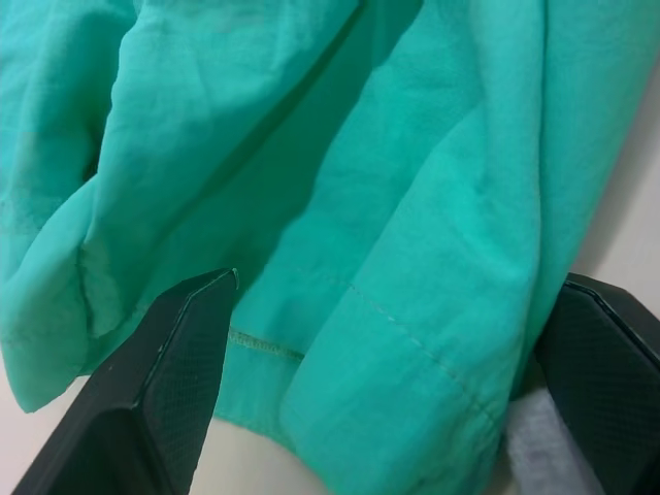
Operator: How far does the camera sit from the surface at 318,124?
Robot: 10.6 cm
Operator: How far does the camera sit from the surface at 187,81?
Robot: 8.5 cm
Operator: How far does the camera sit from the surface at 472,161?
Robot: 7.8 cm
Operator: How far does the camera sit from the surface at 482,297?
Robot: 7.1 cm
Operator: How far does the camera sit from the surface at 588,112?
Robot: 6.9 cm
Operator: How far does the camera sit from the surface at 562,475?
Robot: 7.5 cm
